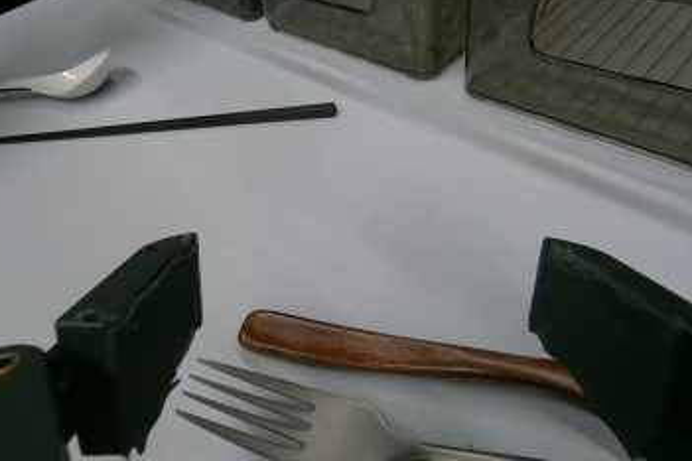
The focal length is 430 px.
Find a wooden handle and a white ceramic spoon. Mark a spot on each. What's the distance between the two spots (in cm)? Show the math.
Wooden handle: at (280, 335), depth ≈ 15.1 cm
White ceramic spoon: at (69, 83), depth ≈ 30.3 cm
Offset in the image plane ≈ 21.7 cm
Depth offset = 30.3 - 15.1 = 15.2 cm
Distance = sqrt(offset in the image plane^2 + depth offset^2) = sqrt(21.7^2 + 15.2^2) = 26.5 cm
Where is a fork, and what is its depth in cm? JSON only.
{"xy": [334, 428], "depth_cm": 13.2}
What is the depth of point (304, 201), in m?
0.20
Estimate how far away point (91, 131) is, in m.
0.28
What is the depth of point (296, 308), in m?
0.16
